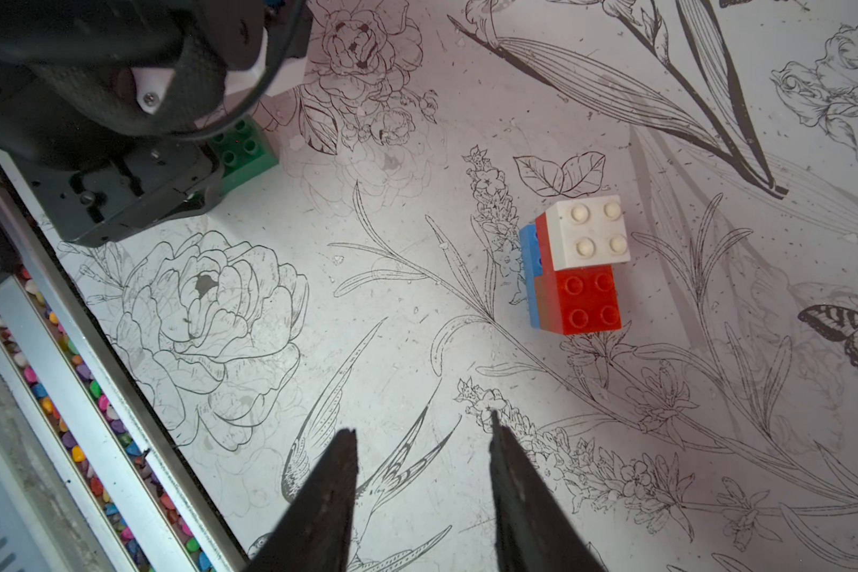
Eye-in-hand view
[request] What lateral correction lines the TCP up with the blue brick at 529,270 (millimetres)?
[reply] right by 69
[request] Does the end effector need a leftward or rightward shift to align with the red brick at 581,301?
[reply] right
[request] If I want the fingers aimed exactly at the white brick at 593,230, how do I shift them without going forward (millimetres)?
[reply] right by 83 and up by 14
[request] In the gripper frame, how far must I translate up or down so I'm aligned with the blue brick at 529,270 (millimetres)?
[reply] down by 33
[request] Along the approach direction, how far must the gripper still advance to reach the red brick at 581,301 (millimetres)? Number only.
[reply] 97
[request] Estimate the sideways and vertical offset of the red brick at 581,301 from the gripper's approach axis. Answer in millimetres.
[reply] right by 83 and down by 22
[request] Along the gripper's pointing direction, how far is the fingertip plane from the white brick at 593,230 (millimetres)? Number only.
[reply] 100
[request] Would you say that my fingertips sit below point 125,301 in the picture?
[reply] yes
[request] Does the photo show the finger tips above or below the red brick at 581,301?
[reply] below
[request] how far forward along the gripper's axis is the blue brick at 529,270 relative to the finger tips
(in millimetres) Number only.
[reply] 145
